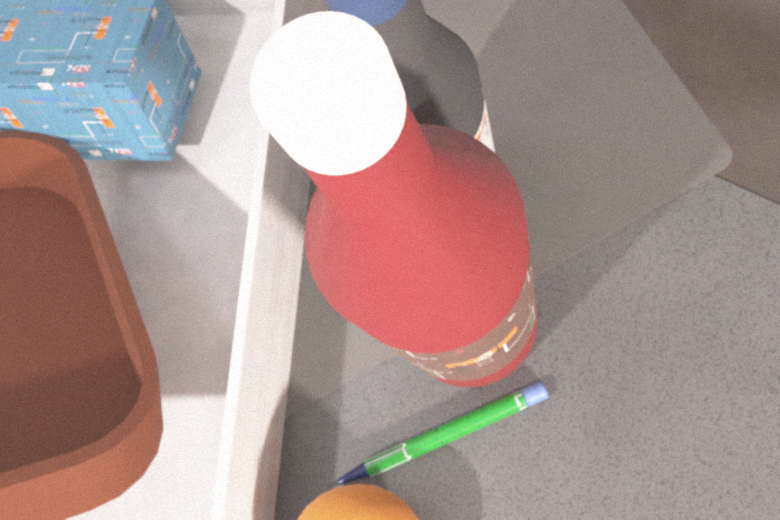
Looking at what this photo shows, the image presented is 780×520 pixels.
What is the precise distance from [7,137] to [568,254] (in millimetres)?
327

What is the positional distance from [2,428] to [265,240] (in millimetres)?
152

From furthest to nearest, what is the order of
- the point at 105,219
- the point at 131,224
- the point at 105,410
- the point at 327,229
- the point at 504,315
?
the point at 131,224 → the point at 105,219 → the point at 105,410 → the point at 504,315 → the point at 327,229

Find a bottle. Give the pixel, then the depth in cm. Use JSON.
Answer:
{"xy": [399, 205], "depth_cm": 20.9}

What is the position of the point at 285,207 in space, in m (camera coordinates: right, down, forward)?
(-0.057, -0.029, 0.451)

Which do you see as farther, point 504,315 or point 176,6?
point 176,6

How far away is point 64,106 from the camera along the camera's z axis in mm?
456

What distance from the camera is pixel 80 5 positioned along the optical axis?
46.9 cm

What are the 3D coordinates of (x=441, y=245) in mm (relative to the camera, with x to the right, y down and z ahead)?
(15, -4, 236)

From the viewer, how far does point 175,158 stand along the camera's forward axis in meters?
0.511

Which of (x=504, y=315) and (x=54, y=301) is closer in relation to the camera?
(x=504, y=315)

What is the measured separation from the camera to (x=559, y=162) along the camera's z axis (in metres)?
0.466

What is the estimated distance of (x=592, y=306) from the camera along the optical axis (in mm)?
445

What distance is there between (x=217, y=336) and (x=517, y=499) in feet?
0.630

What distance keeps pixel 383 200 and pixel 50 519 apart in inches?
9.83

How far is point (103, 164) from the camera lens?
52.0 centimetres

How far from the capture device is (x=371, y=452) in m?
0.450

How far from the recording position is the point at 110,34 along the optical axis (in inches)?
17.79
